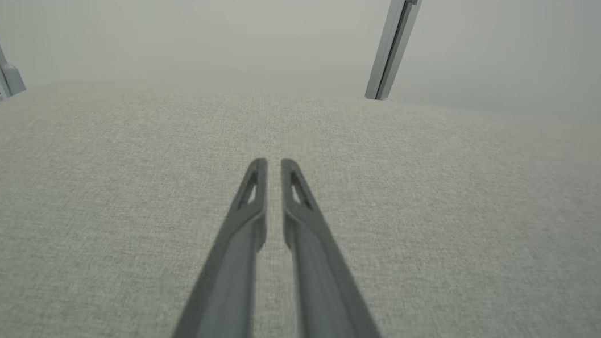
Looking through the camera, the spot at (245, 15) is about 24 in away.
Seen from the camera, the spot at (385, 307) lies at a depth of 7 in.
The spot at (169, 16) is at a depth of 24 in.
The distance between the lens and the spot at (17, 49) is 26 in.
